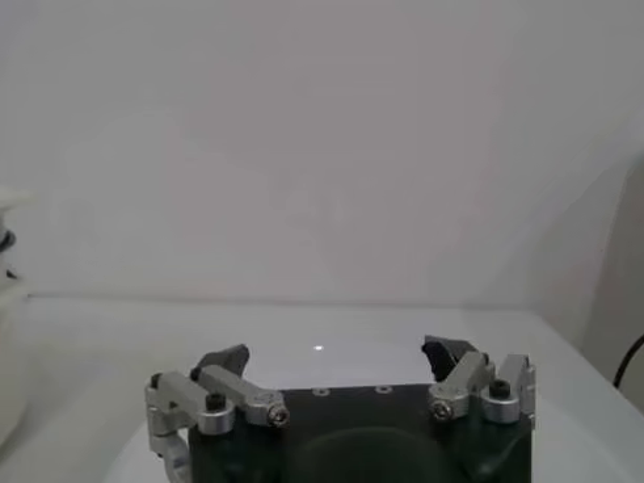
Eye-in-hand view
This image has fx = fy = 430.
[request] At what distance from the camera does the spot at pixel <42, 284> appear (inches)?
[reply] I'd estimate 24.8 in.
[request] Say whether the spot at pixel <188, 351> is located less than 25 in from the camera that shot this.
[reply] Yep
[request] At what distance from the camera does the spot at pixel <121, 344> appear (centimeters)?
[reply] 49.2 cm, roughly.
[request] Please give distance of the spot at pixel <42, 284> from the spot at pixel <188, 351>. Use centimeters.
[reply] 31.2 cm
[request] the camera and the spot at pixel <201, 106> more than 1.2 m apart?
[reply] Nope
